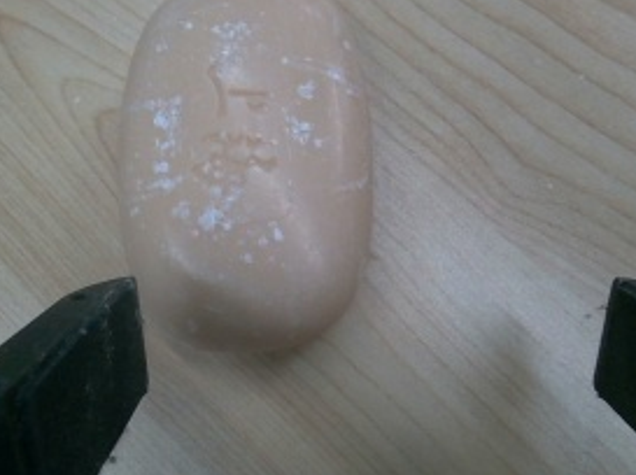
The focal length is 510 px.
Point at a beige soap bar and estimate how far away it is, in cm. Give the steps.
Pixel: (245, 152)
Edges: (119, 171), (369, 171)
Size in pixels = 369 - 119 = 250 px
Real size ≈ 5.4 cm
Depth = focal length × real size / size in pixels = 510 × 5.4 / 250 = 11.0 cm
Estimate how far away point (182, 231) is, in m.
0.10
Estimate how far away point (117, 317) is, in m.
0.08
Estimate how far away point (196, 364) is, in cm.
12.4
